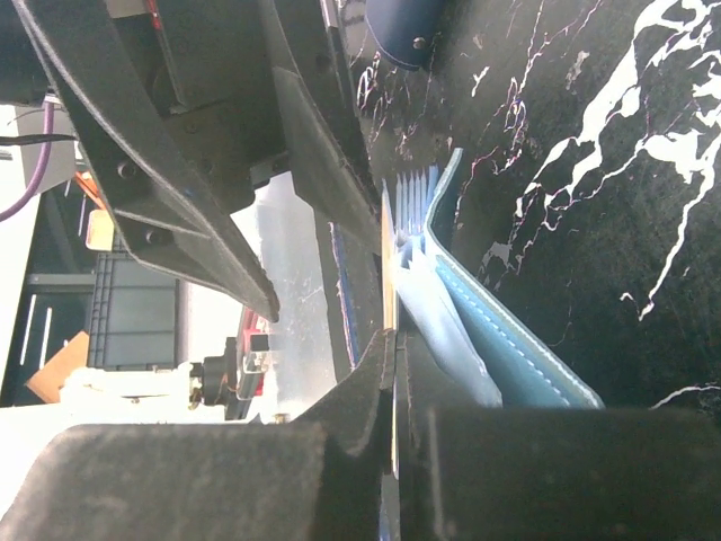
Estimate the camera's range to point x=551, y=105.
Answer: Somewhere near 17.2 cm.
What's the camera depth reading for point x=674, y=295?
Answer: Roughly 12.4 cm from the viewpoint.
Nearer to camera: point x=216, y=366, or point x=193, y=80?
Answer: Should be point x=193, y=80.
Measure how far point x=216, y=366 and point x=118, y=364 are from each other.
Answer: Estimated: 133.2 cm.
